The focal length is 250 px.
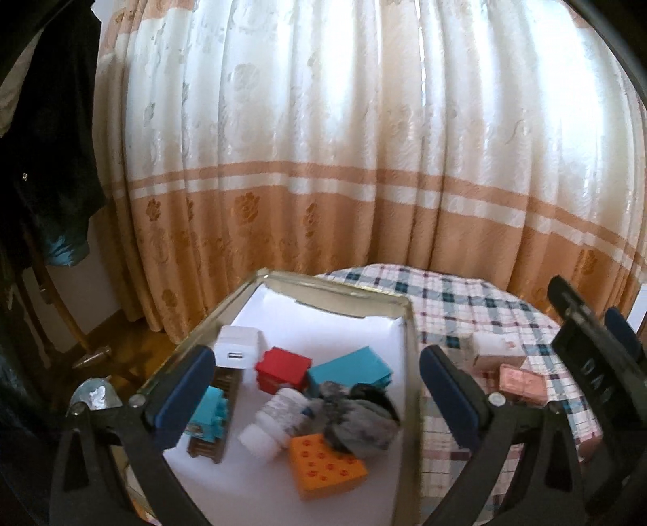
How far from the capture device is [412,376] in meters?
0.20

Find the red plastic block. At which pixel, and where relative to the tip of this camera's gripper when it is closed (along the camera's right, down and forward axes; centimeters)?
(281, 366), offset (-2.8, 3.9, 6.3)

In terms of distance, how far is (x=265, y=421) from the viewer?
145mm

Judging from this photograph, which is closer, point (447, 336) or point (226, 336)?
point (226, 336)

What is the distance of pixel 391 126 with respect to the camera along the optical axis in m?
0.40

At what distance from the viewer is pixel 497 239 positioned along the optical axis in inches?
15.04

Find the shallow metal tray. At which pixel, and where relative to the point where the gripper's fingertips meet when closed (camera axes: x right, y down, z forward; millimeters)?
(411, 324), offset (100, 15, 113)

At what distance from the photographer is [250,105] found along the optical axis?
0.47m

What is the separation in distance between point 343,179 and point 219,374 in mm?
460

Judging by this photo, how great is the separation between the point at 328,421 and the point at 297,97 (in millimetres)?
514

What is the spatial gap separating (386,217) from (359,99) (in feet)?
0.82

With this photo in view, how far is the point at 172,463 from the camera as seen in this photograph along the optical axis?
121 mm

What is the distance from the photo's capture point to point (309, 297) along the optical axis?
12.45 inches

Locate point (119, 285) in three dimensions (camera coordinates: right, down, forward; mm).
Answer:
(-969, 41, 933)

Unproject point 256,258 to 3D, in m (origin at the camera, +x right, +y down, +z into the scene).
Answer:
(-0.162, -0.050, 0.663)

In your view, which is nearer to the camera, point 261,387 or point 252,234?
point 261,387

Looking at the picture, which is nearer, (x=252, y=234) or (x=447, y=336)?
(x=447, y=336)

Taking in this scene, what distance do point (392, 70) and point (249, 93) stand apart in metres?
0.33

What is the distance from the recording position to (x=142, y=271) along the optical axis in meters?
0.85
